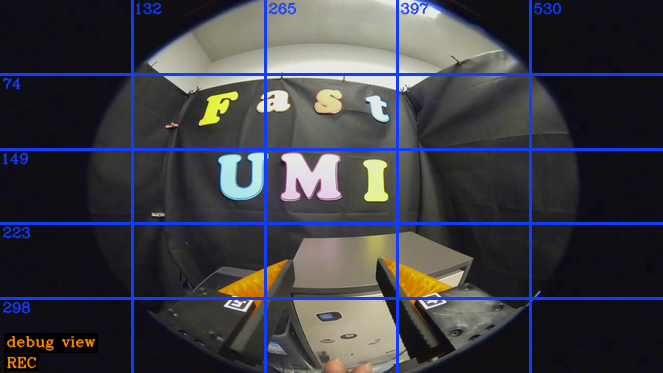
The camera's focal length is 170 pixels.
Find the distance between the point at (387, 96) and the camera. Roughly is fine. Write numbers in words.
One hundred ten centimetres

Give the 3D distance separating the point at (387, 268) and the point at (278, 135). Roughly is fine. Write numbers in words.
One hundred three centimetres

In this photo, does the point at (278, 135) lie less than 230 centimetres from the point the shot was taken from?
Yes

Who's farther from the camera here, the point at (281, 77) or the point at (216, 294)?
The point at (281, 77)

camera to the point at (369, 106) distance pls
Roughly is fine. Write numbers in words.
One hundred eight centimetres

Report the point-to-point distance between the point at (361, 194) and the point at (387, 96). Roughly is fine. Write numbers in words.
Ninety-three centimetres

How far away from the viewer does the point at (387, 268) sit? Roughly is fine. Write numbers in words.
Twelve centimetres

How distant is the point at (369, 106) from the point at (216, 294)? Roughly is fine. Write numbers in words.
One hundred thirty-three centimetres

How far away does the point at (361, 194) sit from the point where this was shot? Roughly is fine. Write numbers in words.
One hundred two centimetres

